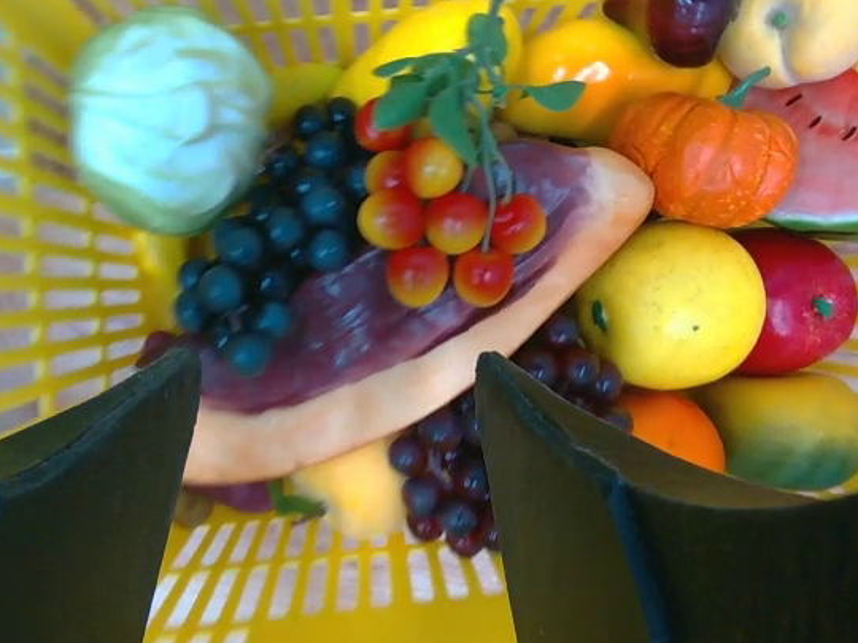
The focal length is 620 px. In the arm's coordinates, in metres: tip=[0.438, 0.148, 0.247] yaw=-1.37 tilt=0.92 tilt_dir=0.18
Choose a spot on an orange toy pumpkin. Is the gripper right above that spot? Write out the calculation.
Orange toy pumpkin: pixel (722, 162)
Going straight down, the gripper lands at: (340, 346)
Error right in the image ≈ 0.157 m
Error up in the image ≈ 0.076 m
Image right, in the arm's axes = (cos(yaw), sin(yaw)) = (cos(-1.37), sin(-1.37)) = (0.199, -0.980)
Image up, in the arm's axes = (-sin(yaw), cos(yaw)) = (0.980, 0.199)
Move = error right × image right + error up × image up = 0.157 × (0.199, -0.980) + 0.076 × (0.980, 0.199) = (0.106, -0.139) m
Goal = tip + move = (0.438, 0.148) + (0.106, -0.139) = (0.544, 0.009) m
Length of the move = √(0.106² + (-0.139)²) = 0.175 m
Lined up (within 0.02 m)? 0.175 ≥ 0.02, so no
